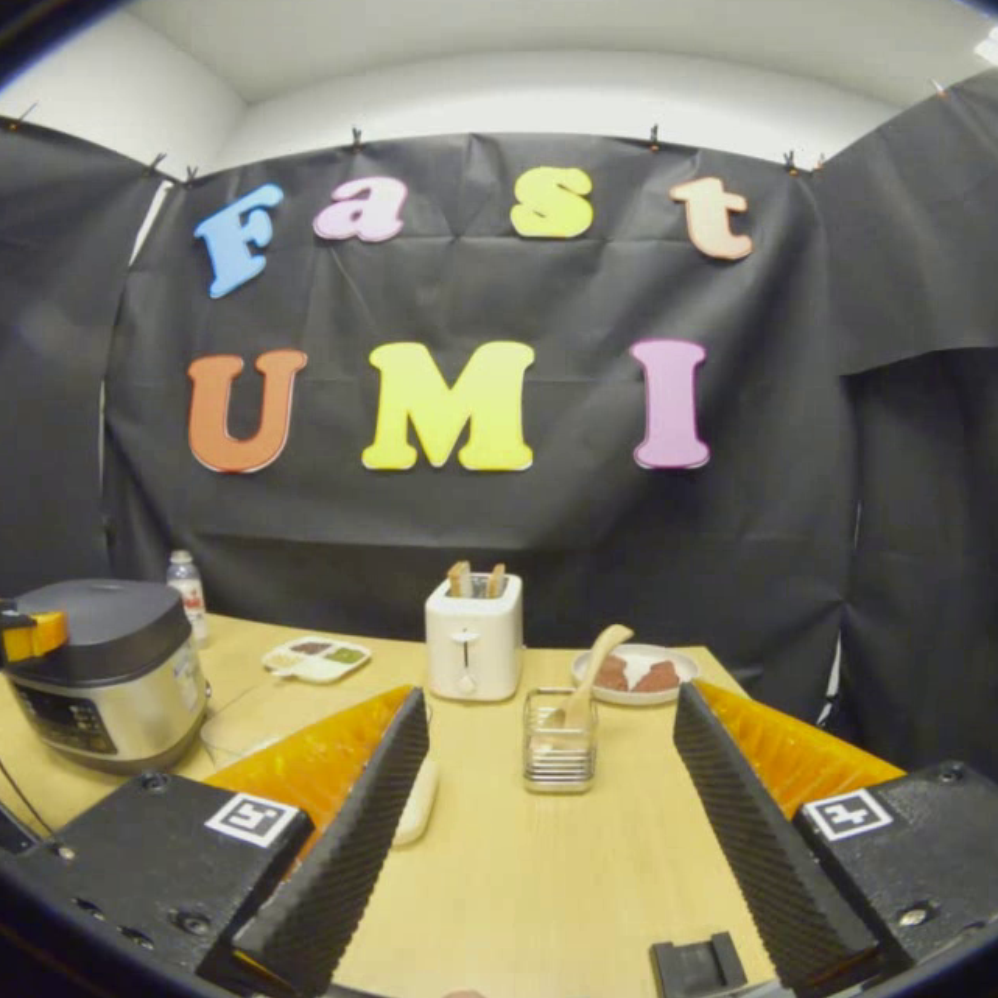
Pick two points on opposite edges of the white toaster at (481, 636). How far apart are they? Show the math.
Actual size ≈ 13.0 cm
Edge pixels: (425, 636), (522, 636)
Size in the image = 522 − 425 = 97 px
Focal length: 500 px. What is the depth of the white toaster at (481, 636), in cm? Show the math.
Distance = focal length × actual size ÷ size in the image = 500 × 13.0 ÷ 97 = 67.0 cm
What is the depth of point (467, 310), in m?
0.978
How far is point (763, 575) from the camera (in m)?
1.005
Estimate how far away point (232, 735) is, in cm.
44.1
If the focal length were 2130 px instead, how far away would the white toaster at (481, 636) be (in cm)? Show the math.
Distance = focal length × actual size ÷ size in the image = 2130 × 13.0 ÷ 97 = 285.5 cm
